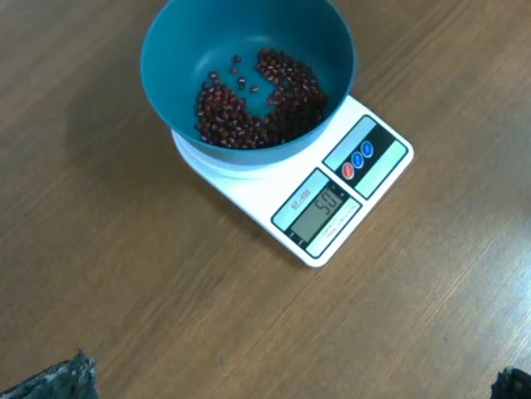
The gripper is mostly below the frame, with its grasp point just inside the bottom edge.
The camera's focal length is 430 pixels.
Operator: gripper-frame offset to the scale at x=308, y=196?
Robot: Right 0.3 inches, down 2.6 inches, forward 11.7 inches
